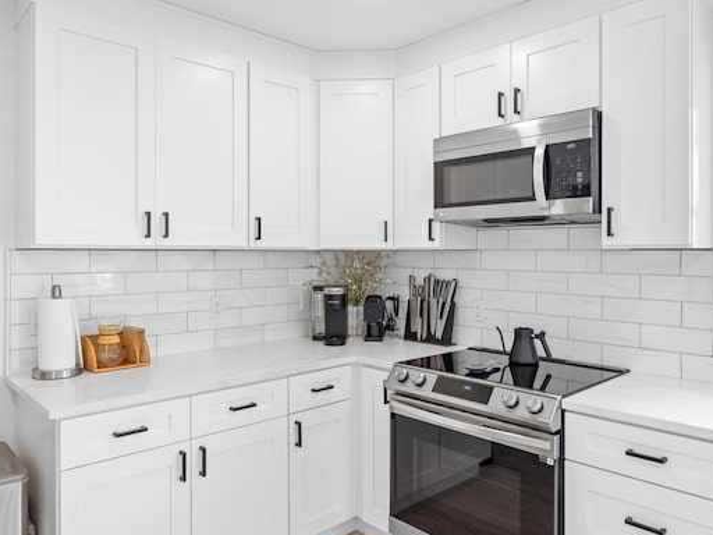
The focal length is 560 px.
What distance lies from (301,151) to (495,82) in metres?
1.03

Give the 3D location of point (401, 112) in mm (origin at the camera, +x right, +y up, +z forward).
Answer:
(238, 821, 2962)

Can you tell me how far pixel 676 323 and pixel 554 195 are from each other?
28.4 inches

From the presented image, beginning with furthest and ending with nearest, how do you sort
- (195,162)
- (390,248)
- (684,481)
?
1. (390,248)
2. (195,162)
3. (684,481)

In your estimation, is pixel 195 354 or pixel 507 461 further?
pixel 195 354

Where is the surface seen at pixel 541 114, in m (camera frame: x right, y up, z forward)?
(0.79, 0.65, 2.40)

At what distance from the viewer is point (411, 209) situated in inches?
115

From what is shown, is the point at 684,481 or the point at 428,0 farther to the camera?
the point at 428,0

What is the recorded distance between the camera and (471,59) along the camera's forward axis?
265 centimetres

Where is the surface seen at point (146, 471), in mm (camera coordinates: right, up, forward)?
(-768, -746, 2036)

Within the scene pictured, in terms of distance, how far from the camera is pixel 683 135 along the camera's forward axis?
2038mm

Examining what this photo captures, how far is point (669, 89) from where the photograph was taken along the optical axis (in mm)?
2062

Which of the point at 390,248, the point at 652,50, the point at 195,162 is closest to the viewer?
the point at 652,50

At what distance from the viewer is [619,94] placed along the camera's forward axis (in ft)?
7.14

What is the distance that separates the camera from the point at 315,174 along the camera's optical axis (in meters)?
3.05

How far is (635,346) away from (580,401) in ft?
2.12

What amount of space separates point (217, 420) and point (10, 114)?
5.03 ft

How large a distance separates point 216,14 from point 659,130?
1932mm

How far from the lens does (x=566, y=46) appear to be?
7.65ft

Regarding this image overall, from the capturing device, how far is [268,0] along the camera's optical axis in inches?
95.0

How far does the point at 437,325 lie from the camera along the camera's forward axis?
3.07m

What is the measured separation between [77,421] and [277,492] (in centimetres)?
98
